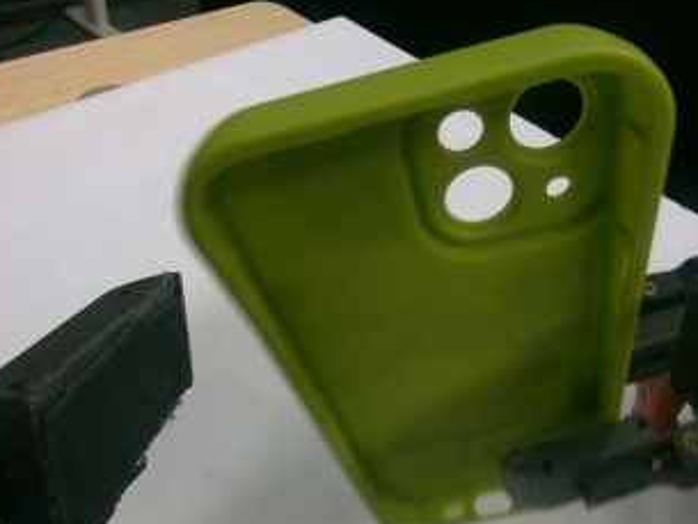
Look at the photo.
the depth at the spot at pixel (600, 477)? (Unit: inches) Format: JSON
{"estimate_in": 4.6}

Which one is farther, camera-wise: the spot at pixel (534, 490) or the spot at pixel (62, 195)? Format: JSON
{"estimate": "spot at pixel (62, 195)"}

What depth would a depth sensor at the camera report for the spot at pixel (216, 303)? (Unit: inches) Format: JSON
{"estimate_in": 9.9}

